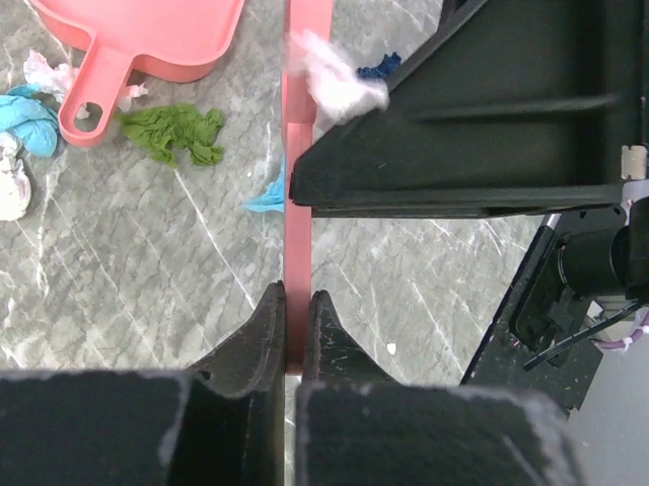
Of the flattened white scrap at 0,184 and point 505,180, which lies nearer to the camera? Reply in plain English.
Going with point 505,180.
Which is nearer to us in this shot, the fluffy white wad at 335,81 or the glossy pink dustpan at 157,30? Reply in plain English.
The fluffy white wad sits closer.
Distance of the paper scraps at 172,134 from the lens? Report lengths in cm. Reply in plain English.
It's 31.1 cm away.
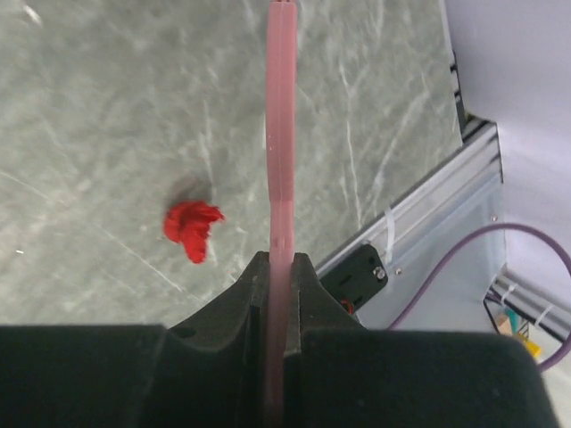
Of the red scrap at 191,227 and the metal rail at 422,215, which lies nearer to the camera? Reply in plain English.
Going with the red scrap.
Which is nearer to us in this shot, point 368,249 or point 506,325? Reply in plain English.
Point 368,249 sits closer.
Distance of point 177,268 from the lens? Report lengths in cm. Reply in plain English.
It's 30.4 cm away.
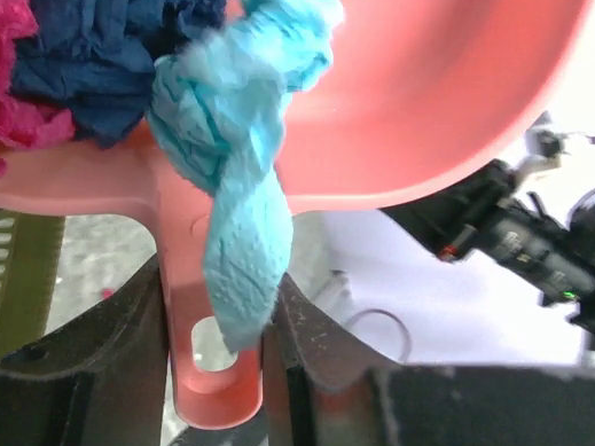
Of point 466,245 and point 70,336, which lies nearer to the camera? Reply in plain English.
Going with point 70,336.
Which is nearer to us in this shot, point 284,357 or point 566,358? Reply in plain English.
Point 284,357 sits closer.
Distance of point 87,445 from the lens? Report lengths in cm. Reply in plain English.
It's 6.0 cm away.
